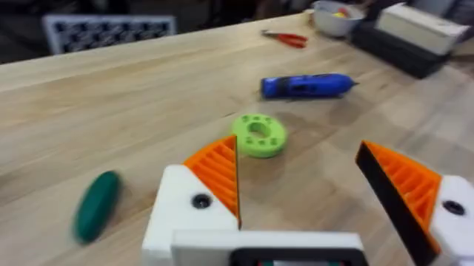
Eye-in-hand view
What would the dark green vegetable at x=97, y=205 measure tip to tip? In cm, please. Round it. Reply in plain English. Looks like 8 cm.
How wide must the gripper open to fit around the dark green vegetable at x=97, y=205? In cm, please. Round it. Reply in plain English. 4 cm wide.
Estimate the camera's range to the dark green vegetable at x=97, y=205. In cm, please. Round it. Reply in plain English. That's 30 cm.
The blue screwdriver at x=305, y=84: how wide? In cm, please. Round it. Reply in plain English. 5 cm or so.
Give the 3D distance separating the blue screwdriver at x=305, y=84 and the dark green vegetable at x=97, y=205. In cm, please. Round it. Reply in plain English. The distance is about 41 cm.
